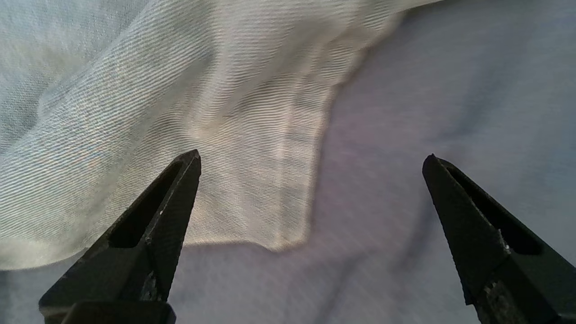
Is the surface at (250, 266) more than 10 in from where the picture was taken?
no
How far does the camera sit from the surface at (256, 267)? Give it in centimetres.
15.4 cm.
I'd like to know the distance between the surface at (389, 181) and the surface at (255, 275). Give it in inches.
Around 3.4 in.
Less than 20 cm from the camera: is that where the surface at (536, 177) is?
yes
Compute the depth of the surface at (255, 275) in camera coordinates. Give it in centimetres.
Its depth is about 15.4 cm.
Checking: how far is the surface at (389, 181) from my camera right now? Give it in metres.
The surface at (389, 181) sits about 0.134 m away.
